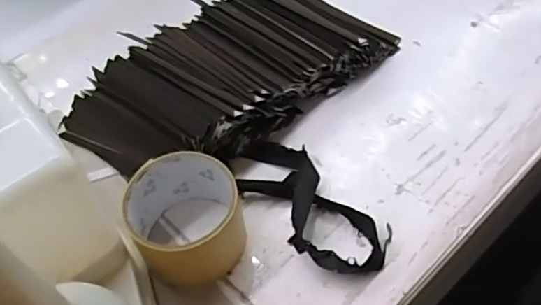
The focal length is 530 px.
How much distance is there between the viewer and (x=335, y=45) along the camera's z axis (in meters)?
0.504

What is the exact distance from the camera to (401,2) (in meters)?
0.589

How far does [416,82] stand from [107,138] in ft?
0.974

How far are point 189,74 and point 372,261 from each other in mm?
228

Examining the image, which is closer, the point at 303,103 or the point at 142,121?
the point at 142,121

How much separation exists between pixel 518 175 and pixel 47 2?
544 mm

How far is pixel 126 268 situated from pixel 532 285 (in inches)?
35.27

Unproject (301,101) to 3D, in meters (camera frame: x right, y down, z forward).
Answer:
(0.030, -0.048, 0.505)

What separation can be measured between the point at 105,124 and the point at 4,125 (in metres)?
0.176

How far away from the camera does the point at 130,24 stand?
0.594 m

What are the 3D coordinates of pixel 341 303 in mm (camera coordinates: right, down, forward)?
(52, 110, 387)

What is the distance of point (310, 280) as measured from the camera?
0.399 metres

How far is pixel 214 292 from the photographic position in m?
0.398

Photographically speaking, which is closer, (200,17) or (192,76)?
(192,76)

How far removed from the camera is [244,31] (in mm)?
521

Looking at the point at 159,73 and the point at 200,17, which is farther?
the point at 200,17

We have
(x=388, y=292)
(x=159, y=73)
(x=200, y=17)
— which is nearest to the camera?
(x=388, y=292)

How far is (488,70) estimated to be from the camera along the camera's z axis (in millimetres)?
517

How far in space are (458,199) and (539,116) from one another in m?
0.120

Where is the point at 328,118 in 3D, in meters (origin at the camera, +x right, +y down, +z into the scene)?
(0.055, -0.032, 0.494)

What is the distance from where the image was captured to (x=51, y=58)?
0.568 metres

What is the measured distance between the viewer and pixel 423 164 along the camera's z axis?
455mm

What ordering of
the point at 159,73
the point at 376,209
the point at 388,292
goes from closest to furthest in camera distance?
1. the point at 388,292
2. the point at 376,209
3. the point at 159,73
